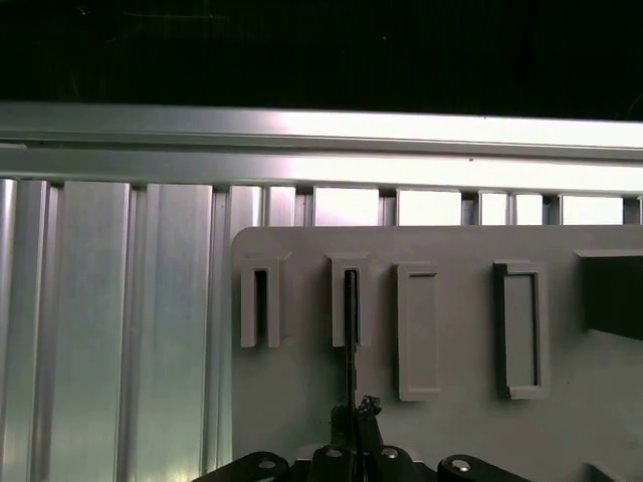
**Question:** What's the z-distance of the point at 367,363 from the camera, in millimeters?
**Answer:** about 180 millimeters

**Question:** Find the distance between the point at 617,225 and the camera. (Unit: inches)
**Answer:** about 7.3 inches

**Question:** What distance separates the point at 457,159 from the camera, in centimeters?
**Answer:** about 19.1 centimeters

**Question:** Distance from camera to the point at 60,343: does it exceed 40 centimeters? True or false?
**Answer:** false

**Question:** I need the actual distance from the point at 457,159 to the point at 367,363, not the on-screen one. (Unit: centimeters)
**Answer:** about 10.5 centimeters

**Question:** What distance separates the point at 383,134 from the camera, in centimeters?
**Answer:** about 18.8 centimeters

